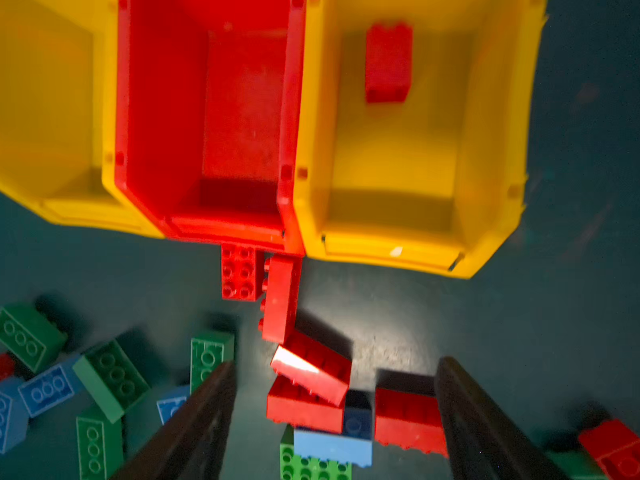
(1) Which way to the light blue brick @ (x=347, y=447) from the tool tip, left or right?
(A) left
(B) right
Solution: B
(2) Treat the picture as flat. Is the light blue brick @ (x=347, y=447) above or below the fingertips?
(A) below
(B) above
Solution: A
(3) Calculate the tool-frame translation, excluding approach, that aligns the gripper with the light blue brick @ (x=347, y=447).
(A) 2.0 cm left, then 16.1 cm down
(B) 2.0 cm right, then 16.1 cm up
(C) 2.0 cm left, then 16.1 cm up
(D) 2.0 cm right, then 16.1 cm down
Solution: D
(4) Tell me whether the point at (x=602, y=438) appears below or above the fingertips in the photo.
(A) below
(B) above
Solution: A
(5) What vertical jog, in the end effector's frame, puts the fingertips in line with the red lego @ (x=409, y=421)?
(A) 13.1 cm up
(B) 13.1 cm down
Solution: B
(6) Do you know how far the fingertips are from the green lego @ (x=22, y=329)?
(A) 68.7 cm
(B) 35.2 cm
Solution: B
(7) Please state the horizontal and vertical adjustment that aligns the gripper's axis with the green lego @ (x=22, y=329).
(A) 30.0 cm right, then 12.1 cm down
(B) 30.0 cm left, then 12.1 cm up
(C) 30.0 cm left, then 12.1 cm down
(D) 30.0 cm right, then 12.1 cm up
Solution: C
